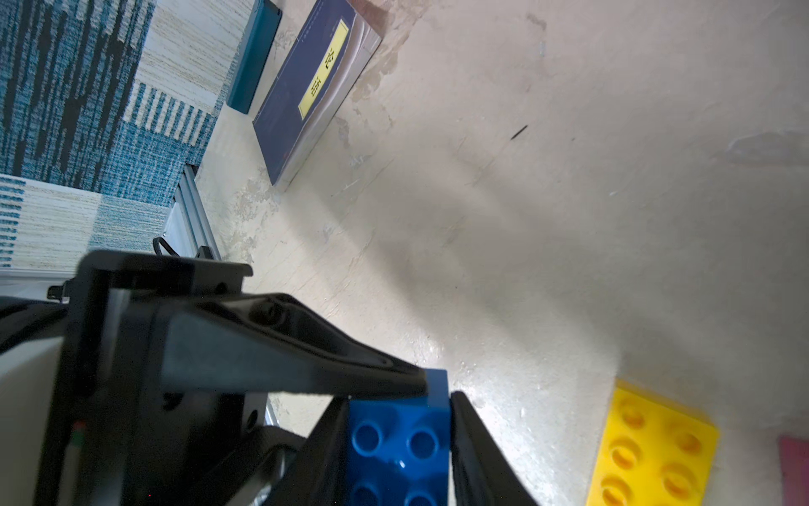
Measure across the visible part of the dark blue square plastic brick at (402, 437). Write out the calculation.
Physical span ≈ 2.9 cm
Edge pixels: (349, 437), (449, 437)
Span in pixels = 449 - 349 = 100 px
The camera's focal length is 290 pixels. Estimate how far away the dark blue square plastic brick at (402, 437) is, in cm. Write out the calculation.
Depth = focal length · physical span / span in pixels = 290 · 2.9 / 100 = 8.4 cm
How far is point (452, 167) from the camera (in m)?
0.205
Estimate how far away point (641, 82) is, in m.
0.145
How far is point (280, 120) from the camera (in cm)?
33.7
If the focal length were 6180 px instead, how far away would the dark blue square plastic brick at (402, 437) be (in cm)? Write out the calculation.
Depth = focal length · physical span / span in pixels = 6180 · 2.9 / 100 = 179.2 cm
